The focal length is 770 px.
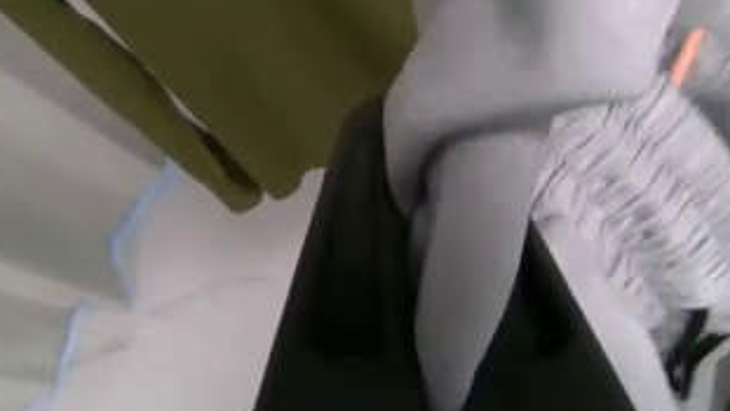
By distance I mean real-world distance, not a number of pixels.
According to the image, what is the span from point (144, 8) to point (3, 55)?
0.608m

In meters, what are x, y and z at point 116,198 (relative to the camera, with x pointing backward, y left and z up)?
(-1.353, 0.442, 0.014)

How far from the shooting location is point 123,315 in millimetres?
1355

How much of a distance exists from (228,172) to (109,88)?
185 mm

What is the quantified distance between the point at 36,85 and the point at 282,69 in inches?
24.48

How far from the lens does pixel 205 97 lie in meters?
0.628

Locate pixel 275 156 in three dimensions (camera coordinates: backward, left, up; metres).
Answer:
(-0.739, 0.085, 0.049)

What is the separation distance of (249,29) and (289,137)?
0.531 feet

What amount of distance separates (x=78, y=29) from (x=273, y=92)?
0.180 m

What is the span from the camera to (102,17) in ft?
1.706

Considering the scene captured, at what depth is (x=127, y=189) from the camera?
4.472ft

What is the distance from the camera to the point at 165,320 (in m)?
1.326

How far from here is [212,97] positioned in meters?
0.631

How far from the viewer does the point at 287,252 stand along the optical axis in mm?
1284

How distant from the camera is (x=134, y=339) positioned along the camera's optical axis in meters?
1.335

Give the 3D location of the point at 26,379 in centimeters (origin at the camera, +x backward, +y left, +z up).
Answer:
(-129.9, 57.1, -29.3)

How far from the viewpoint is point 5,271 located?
1.124 m
